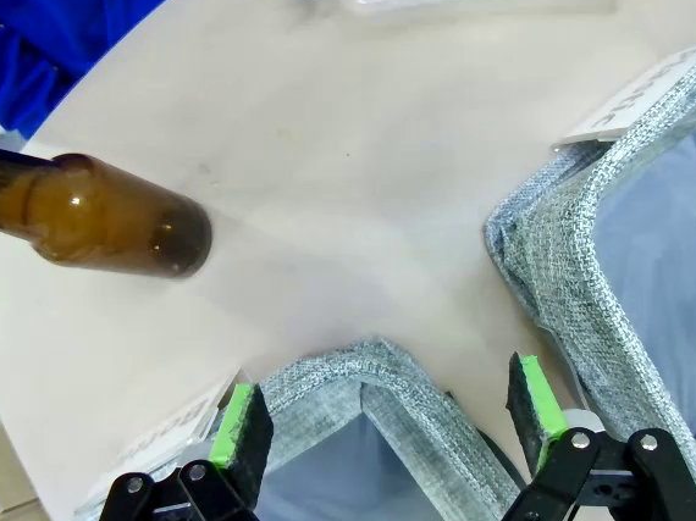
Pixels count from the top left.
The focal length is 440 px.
pixel [104, 156] z distance from camera (cm) = 29.2
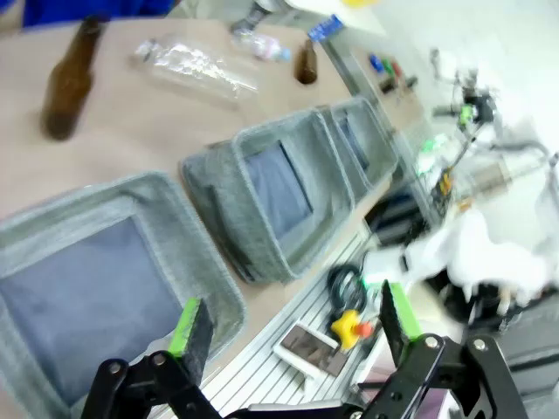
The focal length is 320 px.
pixel [96, 33] z distance from camera (cm) = 21.2
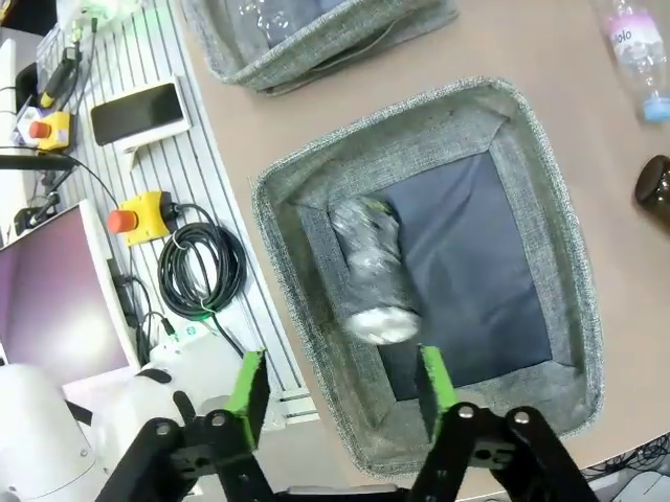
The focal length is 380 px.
pixel [573, 310] z distance from camera (cm) = 27.3
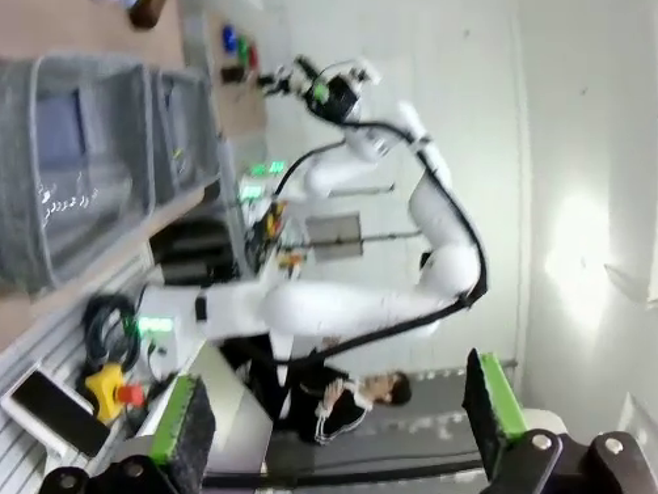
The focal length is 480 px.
pixel [210, 130] z distance from camera (cm) = 94.6
